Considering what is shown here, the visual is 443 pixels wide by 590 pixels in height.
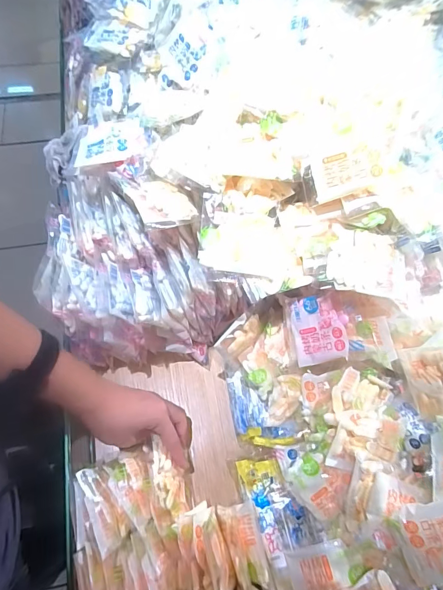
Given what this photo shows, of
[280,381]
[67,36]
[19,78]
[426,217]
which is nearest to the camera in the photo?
[426,217]

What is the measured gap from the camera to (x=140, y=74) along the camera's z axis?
24.87 inches

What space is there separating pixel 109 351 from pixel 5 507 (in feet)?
0.677

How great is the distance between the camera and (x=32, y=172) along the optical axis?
189.1 cm

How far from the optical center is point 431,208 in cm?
38.2

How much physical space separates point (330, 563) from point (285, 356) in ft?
0.780

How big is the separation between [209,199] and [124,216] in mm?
143

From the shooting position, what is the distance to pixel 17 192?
6.324 ft

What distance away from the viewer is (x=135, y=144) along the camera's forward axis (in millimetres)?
485

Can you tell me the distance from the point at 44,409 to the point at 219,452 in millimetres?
256

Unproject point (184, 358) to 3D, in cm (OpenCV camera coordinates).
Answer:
(-5.8, 10.2, 59.4)

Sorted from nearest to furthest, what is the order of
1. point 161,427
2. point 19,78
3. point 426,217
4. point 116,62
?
point 426,217 < point 161,427 < point 116,62 < point 19,78

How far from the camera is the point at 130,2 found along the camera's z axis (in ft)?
2.068

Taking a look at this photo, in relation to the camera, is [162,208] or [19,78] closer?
[162,208]

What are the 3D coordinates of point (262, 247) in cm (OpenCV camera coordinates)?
(4.6, -5.3, 41.8)

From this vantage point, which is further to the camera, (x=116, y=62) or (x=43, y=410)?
(x=116, y=62)

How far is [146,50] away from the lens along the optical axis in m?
0.636

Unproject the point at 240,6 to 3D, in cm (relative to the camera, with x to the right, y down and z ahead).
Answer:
(2.9, -43.7, 56.3)

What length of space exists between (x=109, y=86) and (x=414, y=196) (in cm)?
52.2

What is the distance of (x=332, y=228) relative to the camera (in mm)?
426

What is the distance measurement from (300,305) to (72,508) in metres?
0.352

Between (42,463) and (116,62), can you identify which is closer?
(42,463)

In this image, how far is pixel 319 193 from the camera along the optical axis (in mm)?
400
